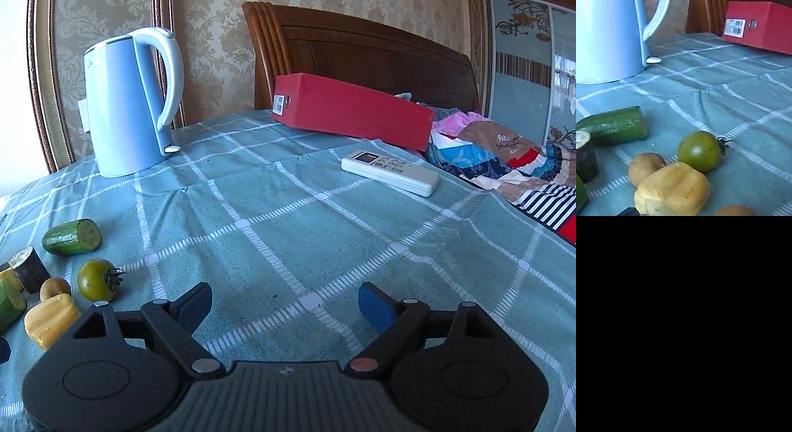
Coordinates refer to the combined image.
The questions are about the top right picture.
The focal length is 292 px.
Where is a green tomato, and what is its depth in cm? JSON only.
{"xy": [700, 151], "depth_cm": 22.8}
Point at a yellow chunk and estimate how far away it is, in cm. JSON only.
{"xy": [674, 191], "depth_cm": 18.2}
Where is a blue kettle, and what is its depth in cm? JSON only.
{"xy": [605, 10], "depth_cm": 39.2}
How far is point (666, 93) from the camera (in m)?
0.392
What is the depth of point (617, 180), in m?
0.225
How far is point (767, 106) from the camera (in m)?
0.363
